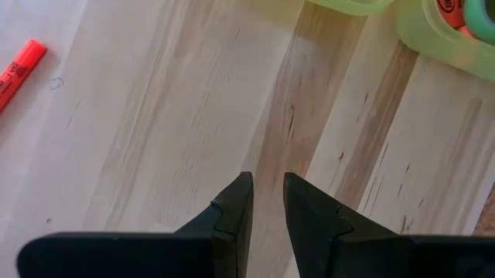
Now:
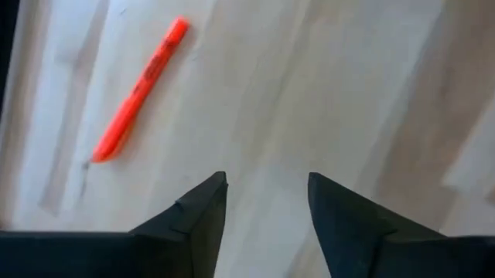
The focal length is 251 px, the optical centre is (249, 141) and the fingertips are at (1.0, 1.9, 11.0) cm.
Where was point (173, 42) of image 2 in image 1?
[26, 67]
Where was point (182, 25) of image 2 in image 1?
[36, 49]
